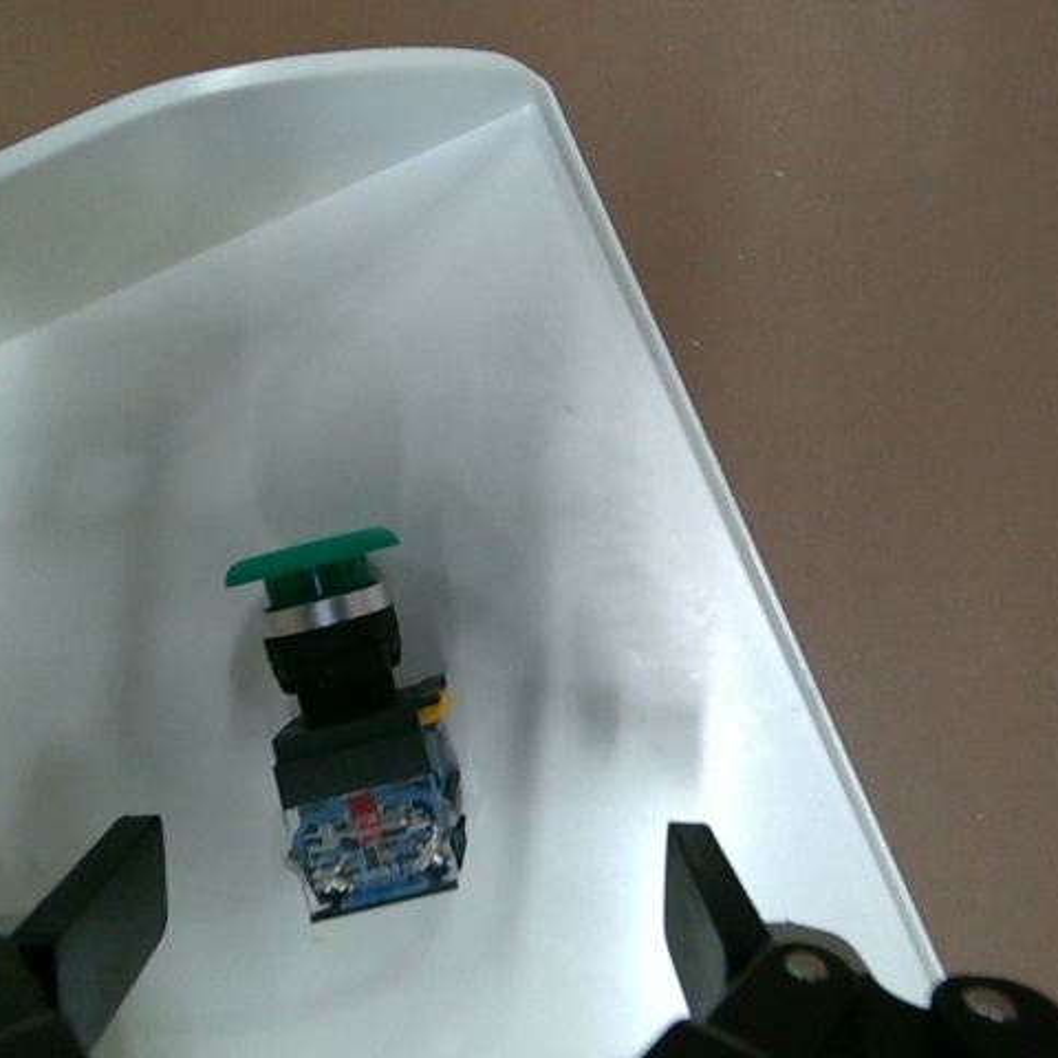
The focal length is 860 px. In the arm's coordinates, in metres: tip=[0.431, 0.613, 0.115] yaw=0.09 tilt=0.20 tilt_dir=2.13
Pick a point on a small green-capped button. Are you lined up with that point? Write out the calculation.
Small green-capped button: pixel (349, 717)
Going straight down, the gripper lands at: (433, 822)
Offset right in the image: about -0.017 m
Offset up in the image: about 0.022 m
Image right, in the arm's axes = (cos(yaw), sin(yaw)) = (cos(0.09), sin(0.09)) = (0.996, 0.090)
Image up, in the arm's axes = (-sin(yaw), cos(yaw)) = (-0.090, 0.996)
Move = offset right * image right + offset up * image up = -0.017 * (0.996, 0.090) + 0.022 * (-0.090, 0.996) = (-0.019, 0.020) m
Target = tip + move = (0.431, 0.613) + (-0.019, 0.020) = (0.412, 0.633) m
Length of the move = sqrt((-0.019)^2 + 0.020^2) = 0.028 m
Lined up (within 0.02 m)? 0.028 >= 0.02, so no
